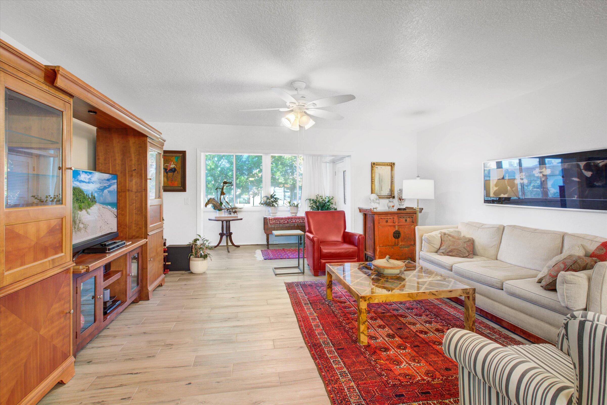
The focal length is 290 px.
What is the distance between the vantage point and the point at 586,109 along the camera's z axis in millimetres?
2912

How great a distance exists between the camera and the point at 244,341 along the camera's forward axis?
234cm

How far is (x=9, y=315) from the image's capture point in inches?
56.4

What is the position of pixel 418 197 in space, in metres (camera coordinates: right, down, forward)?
(1.84, -0.08, 4.69)

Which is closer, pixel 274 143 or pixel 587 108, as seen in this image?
pixel 587 108

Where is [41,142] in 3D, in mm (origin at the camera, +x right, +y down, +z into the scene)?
(-1519, -345, 1691)

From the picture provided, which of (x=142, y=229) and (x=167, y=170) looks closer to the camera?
(x=142, y=229)

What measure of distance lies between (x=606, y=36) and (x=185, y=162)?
5.36 meters

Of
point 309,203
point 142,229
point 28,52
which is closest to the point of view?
point 28,52

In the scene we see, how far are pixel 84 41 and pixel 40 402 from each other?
2.50m

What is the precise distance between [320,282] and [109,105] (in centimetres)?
301

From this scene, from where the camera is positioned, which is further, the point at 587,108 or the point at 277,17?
the point at 587,108

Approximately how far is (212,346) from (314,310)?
1.06m

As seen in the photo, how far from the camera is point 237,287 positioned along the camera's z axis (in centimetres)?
369

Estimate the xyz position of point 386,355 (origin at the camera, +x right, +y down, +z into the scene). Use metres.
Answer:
(0.60, 1.11, 2.11)

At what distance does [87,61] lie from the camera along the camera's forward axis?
105 inches

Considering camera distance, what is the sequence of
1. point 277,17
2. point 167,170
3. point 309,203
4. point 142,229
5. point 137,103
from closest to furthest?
point 277,17
point 142,229
point 137,103
point 167,170
point 309,203

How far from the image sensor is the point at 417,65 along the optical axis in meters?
2.76

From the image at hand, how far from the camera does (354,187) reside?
224 inches

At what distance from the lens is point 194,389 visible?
5.76ft

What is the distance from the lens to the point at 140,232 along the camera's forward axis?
10.5ft

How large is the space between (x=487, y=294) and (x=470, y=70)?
84.3 inches

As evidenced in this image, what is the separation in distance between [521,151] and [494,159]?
403 millimetres
